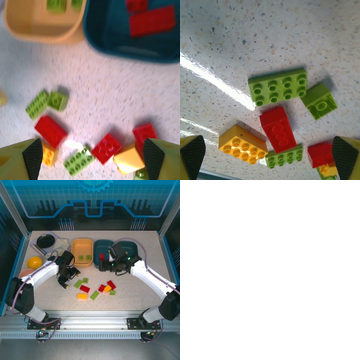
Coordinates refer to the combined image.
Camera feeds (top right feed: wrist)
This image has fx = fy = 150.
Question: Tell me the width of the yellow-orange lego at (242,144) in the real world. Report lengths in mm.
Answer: Close to 36 millimetres.

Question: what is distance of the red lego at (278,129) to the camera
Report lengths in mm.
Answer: Somewhere near 178 millimetres.

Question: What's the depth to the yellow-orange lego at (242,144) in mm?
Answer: The yellow-orange lego at (242,144) sits about 183 millimetres away.

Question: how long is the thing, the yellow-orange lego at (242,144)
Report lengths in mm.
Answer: Best guess, 67 millimetres.

